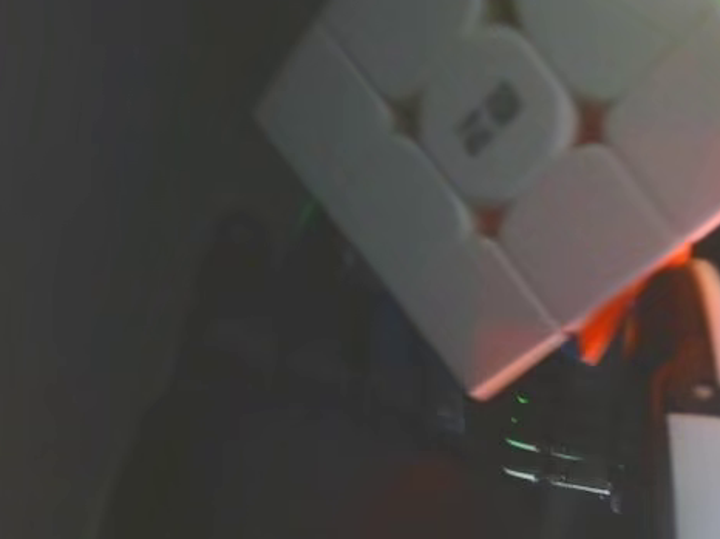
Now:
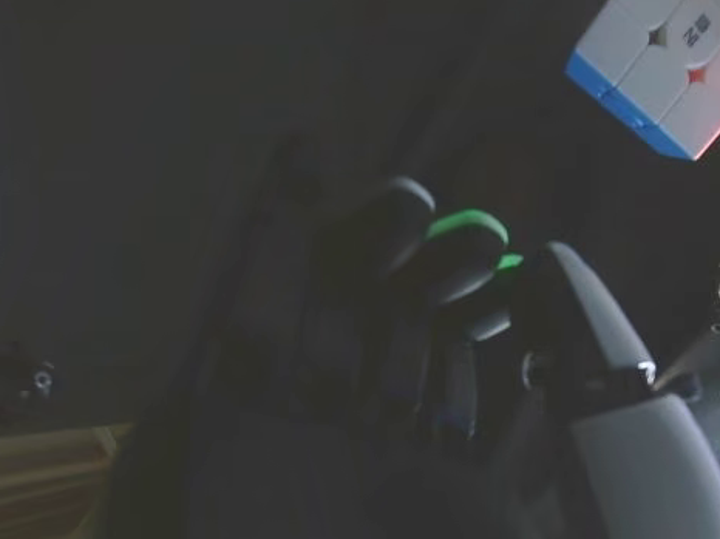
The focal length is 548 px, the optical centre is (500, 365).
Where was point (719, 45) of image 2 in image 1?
moved
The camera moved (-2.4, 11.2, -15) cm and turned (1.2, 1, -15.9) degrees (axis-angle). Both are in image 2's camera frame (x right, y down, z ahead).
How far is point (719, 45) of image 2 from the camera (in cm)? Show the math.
Same point in image 1: it moved, so can't triangulate
Estimated depth ~ 21.4 cm
